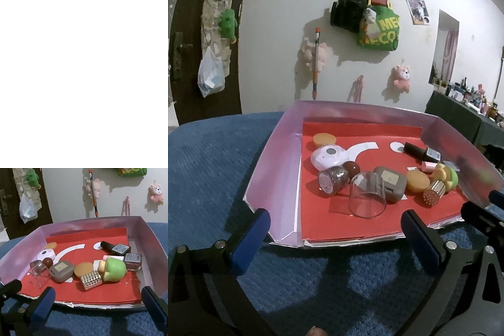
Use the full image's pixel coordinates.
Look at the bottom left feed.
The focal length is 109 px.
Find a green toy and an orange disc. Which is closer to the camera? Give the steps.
Green toy: at (114, 269), depth ≈ 16.7 cm
Orange disc: at (84, 269), depth ≈ 19.7 cm
Comparison: 16.7 < 19.7
Closer: green toy
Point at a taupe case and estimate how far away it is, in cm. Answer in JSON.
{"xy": [62, 271], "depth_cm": 19.6}
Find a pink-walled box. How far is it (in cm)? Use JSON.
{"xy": [159, 249], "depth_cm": 14.1}
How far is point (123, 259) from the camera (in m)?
0.198
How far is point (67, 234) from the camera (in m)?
0.318
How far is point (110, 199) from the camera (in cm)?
117.4
